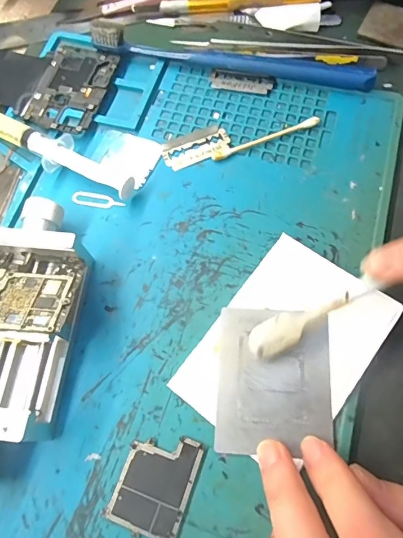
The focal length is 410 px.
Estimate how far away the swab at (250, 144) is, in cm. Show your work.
Opposite edges: (211, 158), (319, 119)
Actual size ≈ 7.1 cm
Size in the image = sqrt((319 - 211)^2 + (158 - 119)^2) = 115 px
Distance from the camera = focal length * actual size / size in the image = 410 * 7.1 / 115 = 25.3 cm
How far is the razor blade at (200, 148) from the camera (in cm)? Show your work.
Opposite edges: (163, 159), (228, 135)
Actual size ≈ 4.3 cm
Size in the image = sqrt((228 - 163)^2 + (159 - 135)^2) = 69 px
Distance from the camera = focal length * actual size / size in the image = 410 * 4.3 / 69 = 25.6 cm
